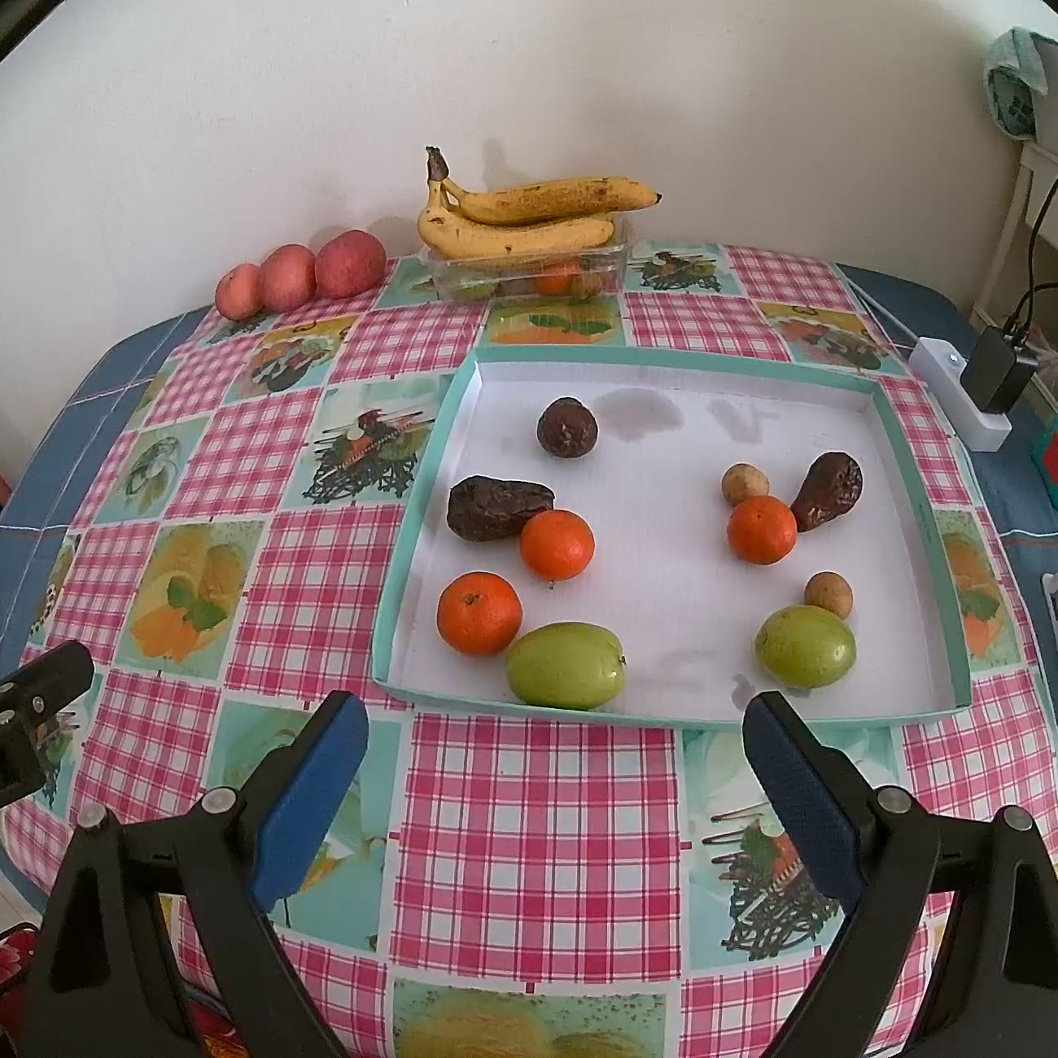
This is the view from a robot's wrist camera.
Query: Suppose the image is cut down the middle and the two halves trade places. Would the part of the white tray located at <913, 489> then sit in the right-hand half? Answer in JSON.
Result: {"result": "no"}
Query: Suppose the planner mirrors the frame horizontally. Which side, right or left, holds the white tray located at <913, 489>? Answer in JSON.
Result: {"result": "left"}
